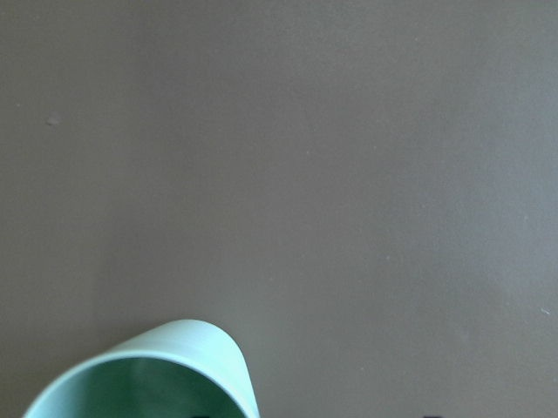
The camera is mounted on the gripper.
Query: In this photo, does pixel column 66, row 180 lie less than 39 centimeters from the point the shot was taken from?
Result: yes
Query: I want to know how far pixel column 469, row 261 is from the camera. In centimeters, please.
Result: 20.9 centimeters
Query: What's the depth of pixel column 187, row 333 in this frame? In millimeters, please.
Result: 159 millimeters
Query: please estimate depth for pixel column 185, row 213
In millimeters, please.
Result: 201 millimeters
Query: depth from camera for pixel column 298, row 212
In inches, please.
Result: 8.0 inches
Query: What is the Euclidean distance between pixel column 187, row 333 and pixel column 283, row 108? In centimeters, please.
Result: 11.7 centimeters
